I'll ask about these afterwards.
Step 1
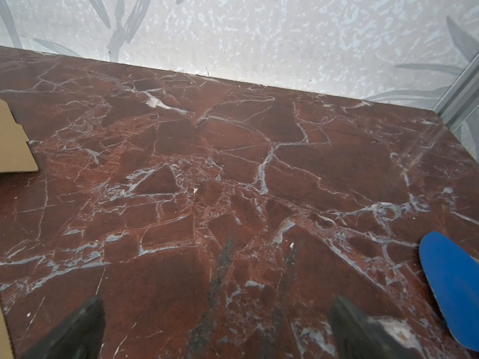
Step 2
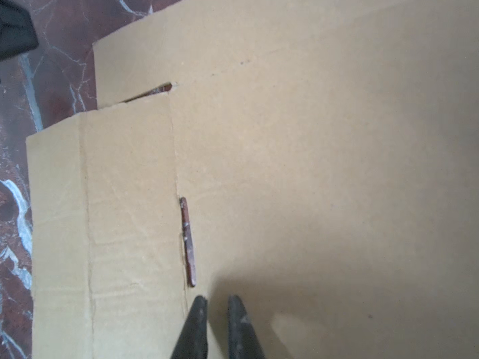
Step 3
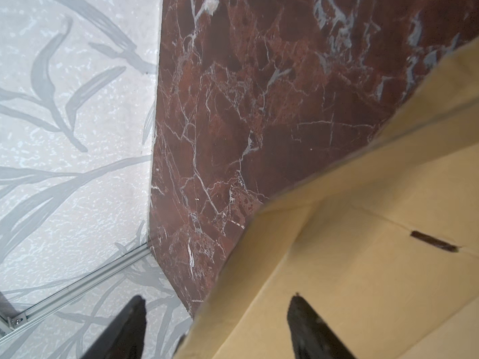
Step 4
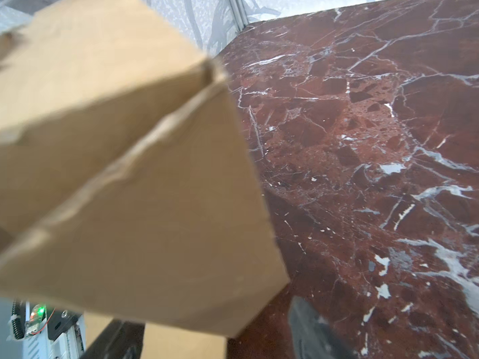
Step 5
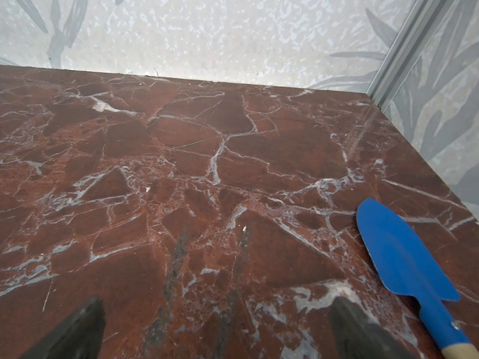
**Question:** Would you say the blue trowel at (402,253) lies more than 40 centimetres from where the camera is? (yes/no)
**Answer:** No.

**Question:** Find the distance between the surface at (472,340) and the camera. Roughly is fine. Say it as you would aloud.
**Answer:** Eighteen centimetres.

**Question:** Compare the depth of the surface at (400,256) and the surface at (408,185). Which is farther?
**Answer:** The surface at (408,185).

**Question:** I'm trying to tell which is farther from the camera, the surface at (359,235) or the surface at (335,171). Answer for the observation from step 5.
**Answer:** The surface at (335,171).

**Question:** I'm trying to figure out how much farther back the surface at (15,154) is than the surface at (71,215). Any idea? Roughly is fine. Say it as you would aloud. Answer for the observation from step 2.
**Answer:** Two centimetres.

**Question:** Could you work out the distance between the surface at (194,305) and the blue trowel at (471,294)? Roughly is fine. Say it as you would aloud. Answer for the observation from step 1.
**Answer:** Twenty-one centimetres.

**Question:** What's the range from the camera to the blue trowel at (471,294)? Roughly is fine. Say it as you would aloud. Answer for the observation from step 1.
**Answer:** Twenty centimetres.

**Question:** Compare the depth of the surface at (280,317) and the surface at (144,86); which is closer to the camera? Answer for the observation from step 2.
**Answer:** The surface at (280,317).

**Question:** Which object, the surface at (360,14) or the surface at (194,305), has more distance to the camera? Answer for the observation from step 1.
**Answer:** The surface at (360,14).

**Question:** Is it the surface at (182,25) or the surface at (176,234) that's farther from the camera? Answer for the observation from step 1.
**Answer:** The surface at (182,25).

